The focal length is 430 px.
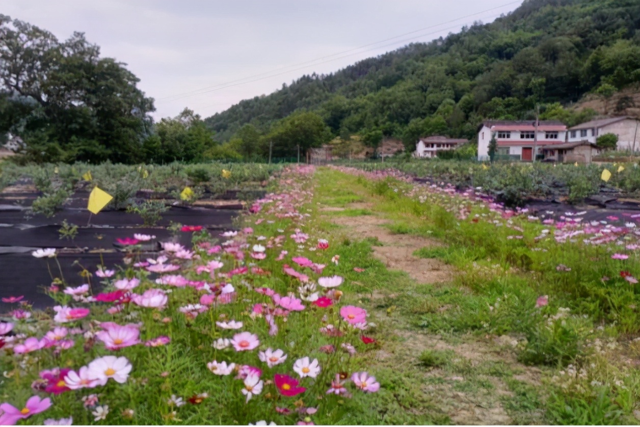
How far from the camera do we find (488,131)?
157 feet

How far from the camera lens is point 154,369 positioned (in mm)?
1271

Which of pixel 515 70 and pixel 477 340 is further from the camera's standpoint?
pixel 515 70

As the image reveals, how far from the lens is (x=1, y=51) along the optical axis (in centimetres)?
1366

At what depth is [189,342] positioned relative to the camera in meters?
1.50

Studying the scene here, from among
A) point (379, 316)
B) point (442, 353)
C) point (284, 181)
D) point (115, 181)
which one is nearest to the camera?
point (442, 353)

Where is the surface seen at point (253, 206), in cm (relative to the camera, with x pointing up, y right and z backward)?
(9, -77, -499)

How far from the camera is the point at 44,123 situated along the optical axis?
20.5 m

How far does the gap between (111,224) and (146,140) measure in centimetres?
2189

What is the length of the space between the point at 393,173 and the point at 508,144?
3940 centimetres

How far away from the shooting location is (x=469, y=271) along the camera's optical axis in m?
3.23

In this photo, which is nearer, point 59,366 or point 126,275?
point 59,366

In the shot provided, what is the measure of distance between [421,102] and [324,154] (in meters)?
22.4

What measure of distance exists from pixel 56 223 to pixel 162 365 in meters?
4.05

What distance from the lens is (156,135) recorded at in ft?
85.0

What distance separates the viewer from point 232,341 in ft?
3.91

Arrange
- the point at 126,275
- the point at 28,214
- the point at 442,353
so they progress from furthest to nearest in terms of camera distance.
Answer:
the point at 28,214
the point at 442,353
the point at 126,275

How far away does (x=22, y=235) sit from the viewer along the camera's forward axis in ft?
12.7

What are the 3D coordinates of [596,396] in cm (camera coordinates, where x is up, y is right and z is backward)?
(-68, 104, -161)

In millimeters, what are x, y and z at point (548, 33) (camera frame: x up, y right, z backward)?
(32826, 41766, -78562)

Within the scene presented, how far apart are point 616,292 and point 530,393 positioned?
1.26 metres

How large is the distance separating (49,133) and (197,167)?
12.6 meters
